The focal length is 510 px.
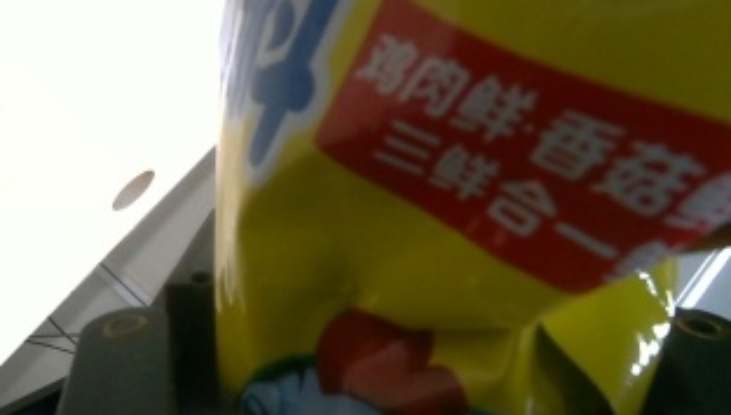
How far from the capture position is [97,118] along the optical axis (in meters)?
0.333

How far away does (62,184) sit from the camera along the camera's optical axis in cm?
36.3

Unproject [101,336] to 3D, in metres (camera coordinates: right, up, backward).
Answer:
(-0.039, -0.019, -0.073)

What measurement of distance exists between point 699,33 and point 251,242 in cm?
4.9

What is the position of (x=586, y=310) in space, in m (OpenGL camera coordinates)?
(0.028, -0.013, -0.066)

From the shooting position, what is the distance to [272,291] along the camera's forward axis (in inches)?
2.53

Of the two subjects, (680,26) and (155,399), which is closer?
(680,26)

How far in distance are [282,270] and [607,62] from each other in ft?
0.136

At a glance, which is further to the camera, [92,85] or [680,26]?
[92,85]

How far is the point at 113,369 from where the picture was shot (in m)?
0.067

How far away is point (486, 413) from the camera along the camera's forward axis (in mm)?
62

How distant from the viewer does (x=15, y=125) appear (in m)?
0.264

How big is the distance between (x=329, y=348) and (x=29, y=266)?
462 millimetres

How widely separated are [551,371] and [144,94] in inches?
14.61

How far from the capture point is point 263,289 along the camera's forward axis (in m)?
0.065

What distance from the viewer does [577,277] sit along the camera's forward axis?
0.182 feet

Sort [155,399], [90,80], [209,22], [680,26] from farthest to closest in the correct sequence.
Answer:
[209,22] > [90,80] > [155,399] > [680,26]

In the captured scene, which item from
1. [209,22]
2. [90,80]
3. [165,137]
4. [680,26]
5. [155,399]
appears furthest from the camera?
[165,137]

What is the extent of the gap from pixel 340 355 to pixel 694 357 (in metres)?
0.049

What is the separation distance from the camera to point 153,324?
7.6 cm

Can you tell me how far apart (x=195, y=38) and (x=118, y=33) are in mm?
92

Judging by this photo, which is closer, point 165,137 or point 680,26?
point 680,26

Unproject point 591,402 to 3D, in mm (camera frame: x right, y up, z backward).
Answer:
(28, -25, -66)
